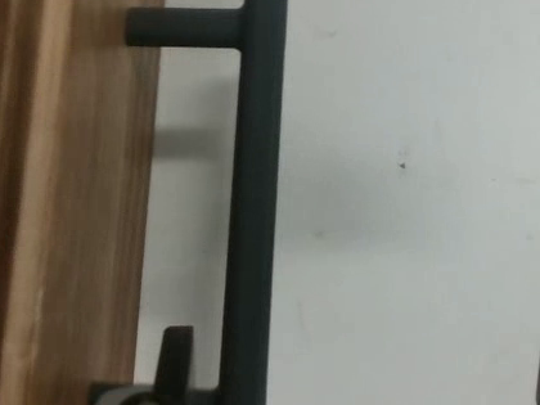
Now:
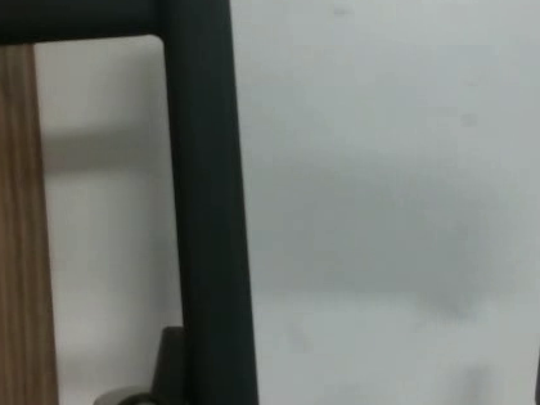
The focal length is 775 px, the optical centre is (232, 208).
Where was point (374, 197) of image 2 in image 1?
out of view
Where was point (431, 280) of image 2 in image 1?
out of view
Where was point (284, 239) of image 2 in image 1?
out of view
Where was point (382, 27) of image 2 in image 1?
out of view
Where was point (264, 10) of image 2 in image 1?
out of view
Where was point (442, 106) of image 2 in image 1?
out of view
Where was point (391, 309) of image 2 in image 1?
out of view
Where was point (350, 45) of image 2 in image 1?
out of view
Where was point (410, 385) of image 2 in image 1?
out of view
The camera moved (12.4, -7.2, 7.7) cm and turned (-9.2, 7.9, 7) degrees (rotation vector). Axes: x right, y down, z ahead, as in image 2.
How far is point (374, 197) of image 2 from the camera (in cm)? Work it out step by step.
In image 1: out of view, so can't triangulate
Depth by eye ≈ 24.1 cm
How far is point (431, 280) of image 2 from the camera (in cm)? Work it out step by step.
In image 1: out of view, so can't triangulate
Depth by eye ≈ 24.0 cm
